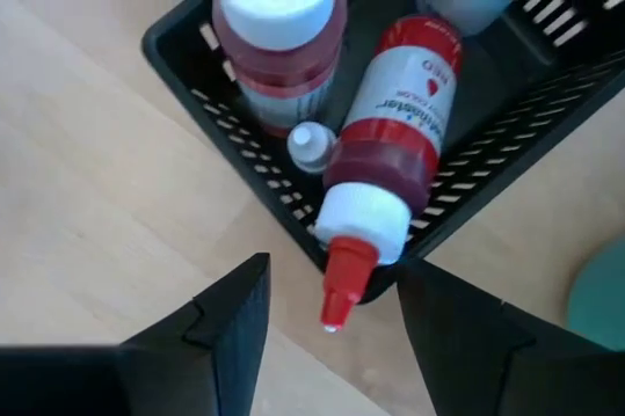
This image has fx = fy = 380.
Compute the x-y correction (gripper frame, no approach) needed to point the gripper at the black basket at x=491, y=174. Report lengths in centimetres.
5.1 centimetres right, 2.2 centimetres up
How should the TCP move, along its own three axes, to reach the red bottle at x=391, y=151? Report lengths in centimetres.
1.7 centimetres right, 3.1 centimetres up, 1.9 centimetres forward
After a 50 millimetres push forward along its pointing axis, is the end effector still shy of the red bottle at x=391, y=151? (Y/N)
N
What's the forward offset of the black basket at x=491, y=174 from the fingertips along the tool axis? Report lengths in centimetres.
roughly 2.4 centimetres
